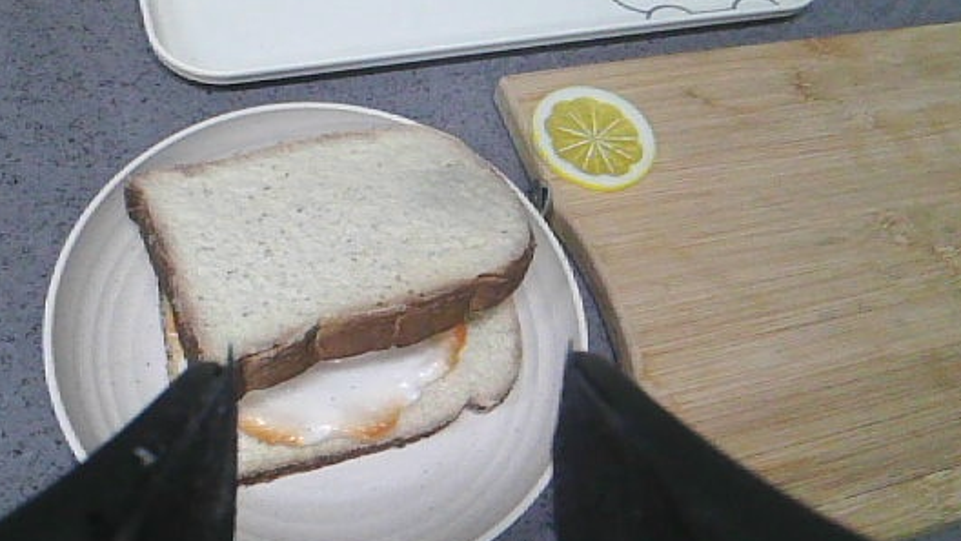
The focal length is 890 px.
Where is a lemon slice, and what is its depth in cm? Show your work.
Pixel: (592, 135)
Edges: (534, 115), (652, 159)
Size in pixels = sqrt((652 - 534)**2 + (159 - 115)**2) = 126 px
Real size ~ 5.7 cm
Distance from the camera = focal length * real size / size in pixels = 890 * 5.7 / 126 = 40.3 cm
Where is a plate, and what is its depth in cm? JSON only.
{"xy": [388, 518], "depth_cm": 31.3}
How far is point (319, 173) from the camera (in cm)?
35.3
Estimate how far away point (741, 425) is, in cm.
34.2
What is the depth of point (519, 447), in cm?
33.1
